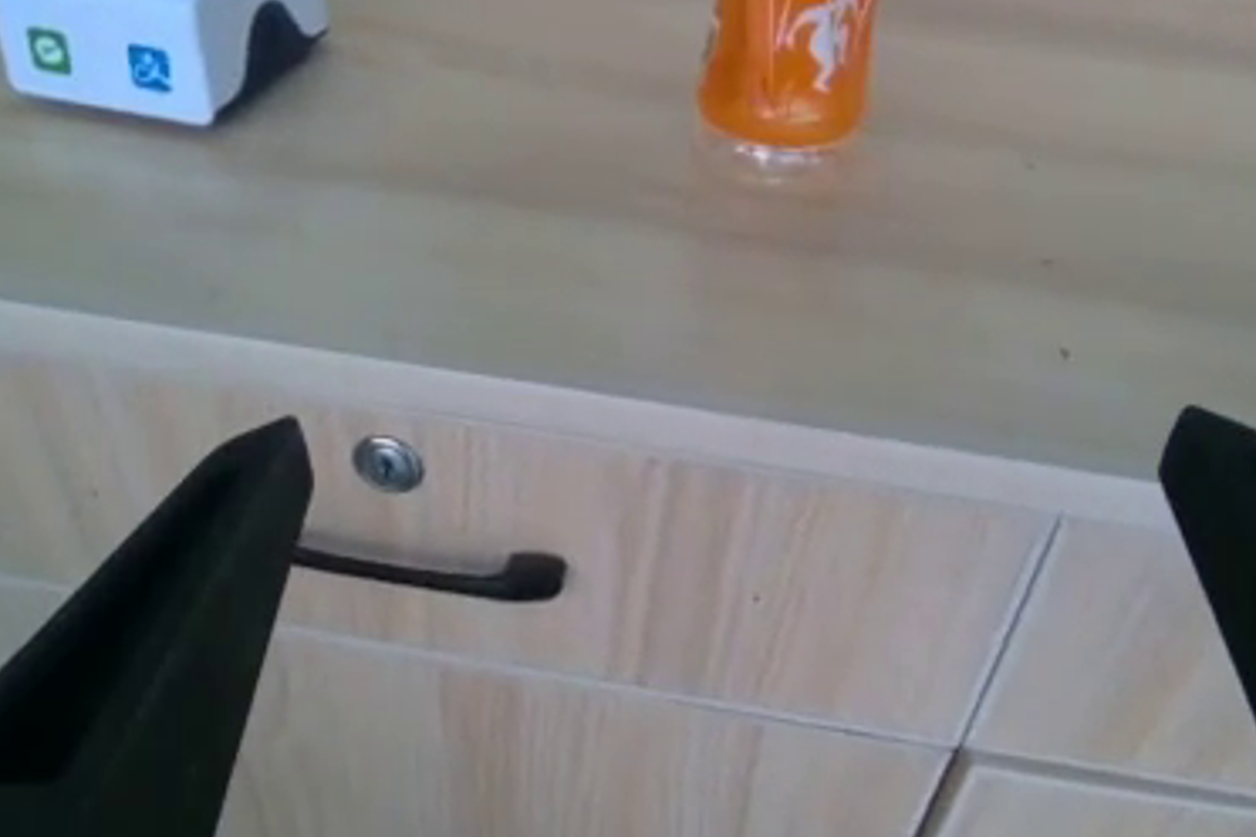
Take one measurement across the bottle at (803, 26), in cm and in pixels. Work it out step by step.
Physical span ≈ 5.7 cm
Endpoints: (718, 16), (869, 35)
Span in the image = sqrt((869 - 718)^2 + (35 - 16)^2) = 152 px
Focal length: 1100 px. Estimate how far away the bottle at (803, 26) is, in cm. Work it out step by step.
Depth = focal length * physical span / span in the image = 1100 * 5.7 / 152 = 41.2 cm
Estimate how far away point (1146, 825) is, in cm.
43.9
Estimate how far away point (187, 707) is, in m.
0.088
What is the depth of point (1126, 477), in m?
0.329
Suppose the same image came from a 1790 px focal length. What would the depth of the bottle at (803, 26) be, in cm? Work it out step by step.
Depth = focal length * physical span / span in the image = 1790 * 5.7 / 152 = 67.1 cm
